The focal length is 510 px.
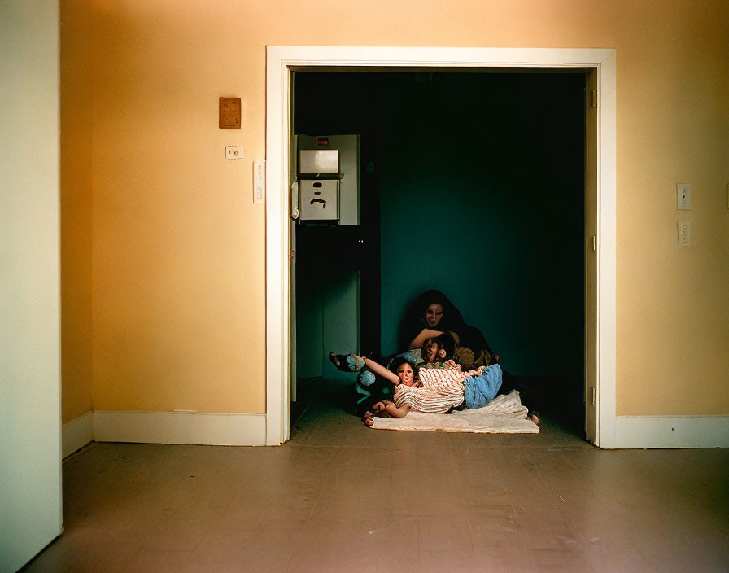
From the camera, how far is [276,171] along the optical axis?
2639mm

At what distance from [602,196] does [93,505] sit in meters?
2.70

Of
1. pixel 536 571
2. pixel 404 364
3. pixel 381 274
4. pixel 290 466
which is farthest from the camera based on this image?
pixel 381 274

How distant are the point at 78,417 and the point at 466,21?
2836 mm

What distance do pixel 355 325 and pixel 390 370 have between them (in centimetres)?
104

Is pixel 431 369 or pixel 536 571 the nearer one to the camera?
pixel 536 571

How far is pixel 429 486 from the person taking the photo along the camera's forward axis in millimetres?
2137

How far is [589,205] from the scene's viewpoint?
2686 mm

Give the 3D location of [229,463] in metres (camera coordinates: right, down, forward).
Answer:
(-0.64, 0.84, 2.42)

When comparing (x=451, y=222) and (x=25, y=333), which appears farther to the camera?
(x=451, y=222)

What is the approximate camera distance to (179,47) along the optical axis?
104 inches

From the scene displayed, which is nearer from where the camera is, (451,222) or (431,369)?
(431,369)

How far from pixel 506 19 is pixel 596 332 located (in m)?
1.68

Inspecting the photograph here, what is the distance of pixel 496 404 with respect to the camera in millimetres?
3297

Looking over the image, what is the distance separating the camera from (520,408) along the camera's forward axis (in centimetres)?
323

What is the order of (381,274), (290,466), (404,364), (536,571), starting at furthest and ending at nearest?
(381,274) → (404,364) → (290,466) → (536,571)

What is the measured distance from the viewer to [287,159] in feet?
8.90

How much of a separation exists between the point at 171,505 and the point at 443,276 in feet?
10.0

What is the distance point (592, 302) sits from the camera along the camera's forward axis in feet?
8.80

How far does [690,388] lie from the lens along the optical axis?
264 cm

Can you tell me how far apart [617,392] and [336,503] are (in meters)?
1.59

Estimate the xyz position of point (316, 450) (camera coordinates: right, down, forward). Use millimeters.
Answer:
(-243, 838, 2598)

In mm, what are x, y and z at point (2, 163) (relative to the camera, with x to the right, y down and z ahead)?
(-1069, -364, 1502)
